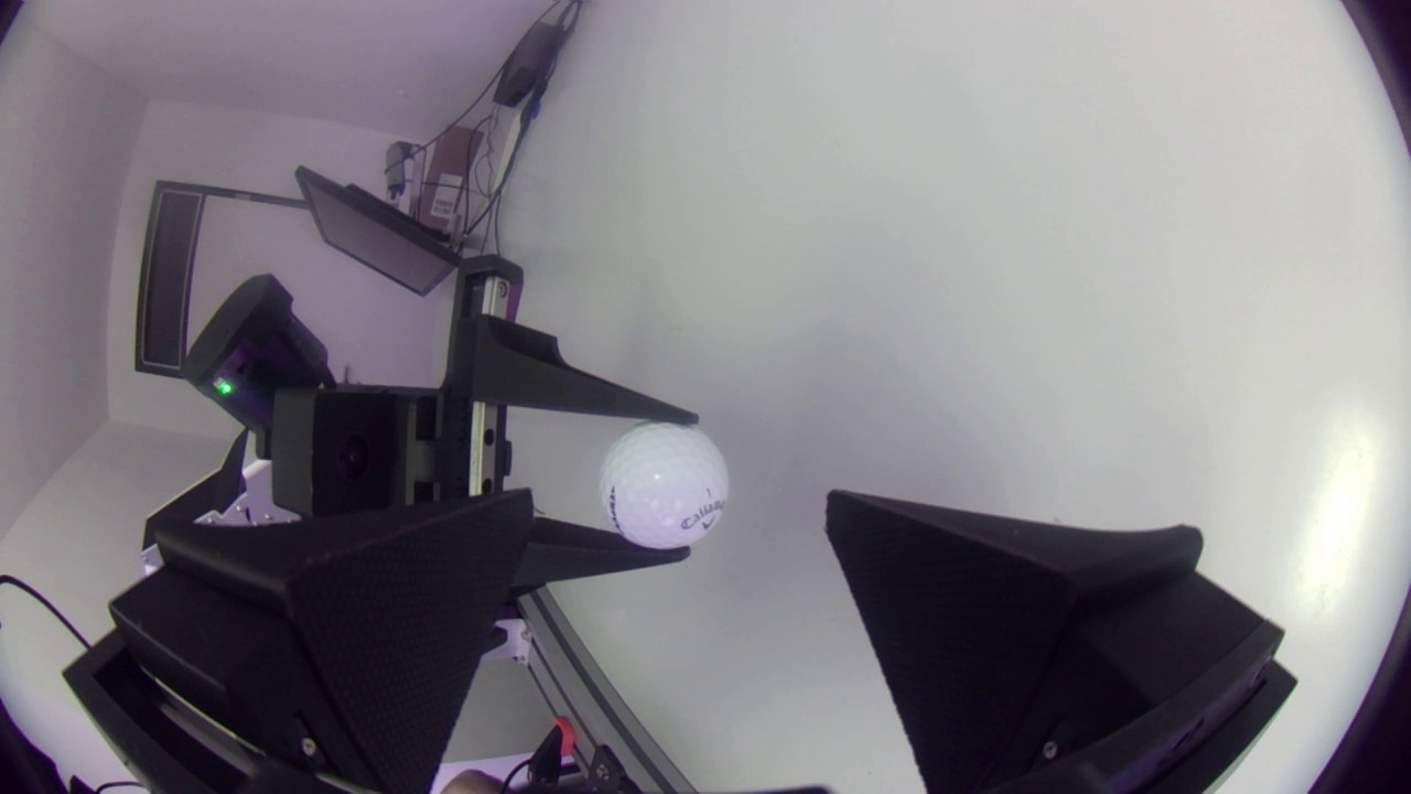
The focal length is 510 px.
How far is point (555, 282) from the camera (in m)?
0.59
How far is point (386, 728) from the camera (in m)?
0.05
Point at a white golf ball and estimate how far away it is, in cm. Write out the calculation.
Location: (664, 486)
Opposite edges: (600, 485), (728, 485)
Apparent size = 728 - 600 = 128 px
Real size ≈ 4.0 cm
Distance = focal length * real size / apparent size = 510 * 4.0 / 128 = 15.9 cm
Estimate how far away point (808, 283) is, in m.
0.28
